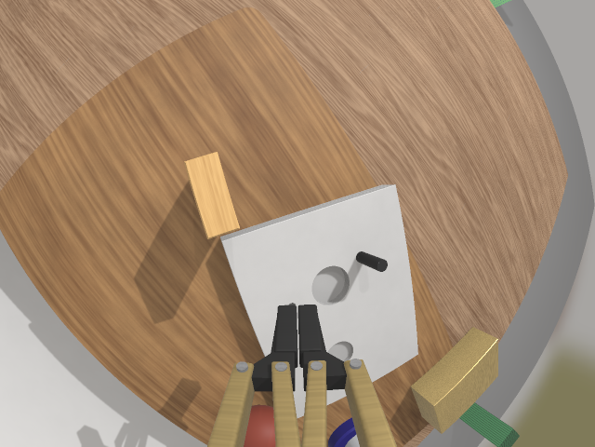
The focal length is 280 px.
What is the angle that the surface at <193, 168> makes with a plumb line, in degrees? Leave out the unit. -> 90
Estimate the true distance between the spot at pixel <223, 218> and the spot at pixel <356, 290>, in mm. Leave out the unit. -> 163
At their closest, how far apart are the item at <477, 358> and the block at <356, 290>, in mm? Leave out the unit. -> 82
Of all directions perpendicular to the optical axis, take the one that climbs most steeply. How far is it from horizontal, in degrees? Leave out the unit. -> 19
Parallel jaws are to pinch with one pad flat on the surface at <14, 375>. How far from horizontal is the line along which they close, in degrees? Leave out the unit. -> 0
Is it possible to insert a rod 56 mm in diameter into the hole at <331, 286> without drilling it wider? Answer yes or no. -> no
